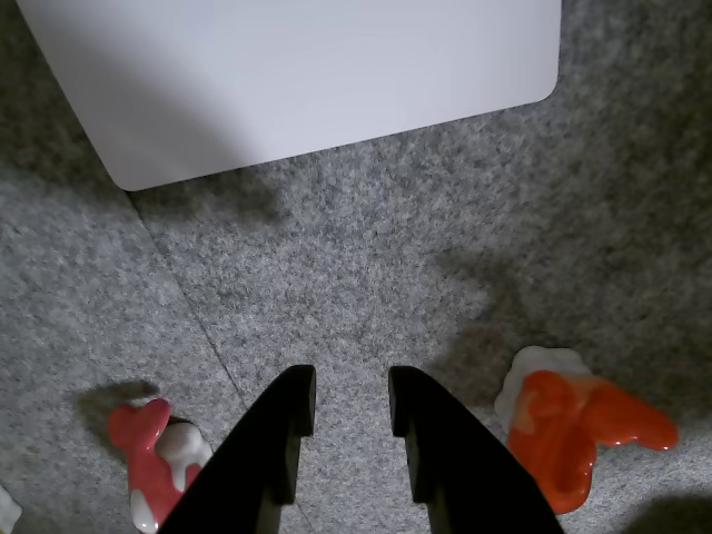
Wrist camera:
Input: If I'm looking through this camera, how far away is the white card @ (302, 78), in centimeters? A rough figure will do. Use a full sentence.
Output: In this image, the depth of the white card @ (302, 78) is roughly 15 cm.
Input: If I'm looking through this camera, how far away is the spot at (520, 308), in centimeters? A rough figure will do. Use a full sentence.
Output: In this image, the depth of the spot at (520, 308) is roughly 20 cm.
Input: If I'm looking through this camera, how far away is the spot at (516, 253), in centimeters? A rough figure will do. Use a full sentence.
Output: In this image, the depth of the spot at (516, 253) is roughly 19 cm.
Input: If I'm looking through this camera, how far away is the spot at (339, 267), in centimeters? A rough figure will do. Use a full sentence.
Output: In this image, the depth of the spot at (339, 267) is roughly 19 cm.
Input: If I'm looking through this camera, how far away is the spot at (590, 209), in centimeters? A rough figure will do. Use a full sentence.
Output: In this image, the depth of the spot at (590, 209) is roughly 18 cm.
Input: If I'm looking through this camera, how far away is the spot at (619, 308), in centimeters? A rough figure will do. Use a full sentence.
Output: In this image, the depth of the spot at (619, 308) is roughly 20 cm.
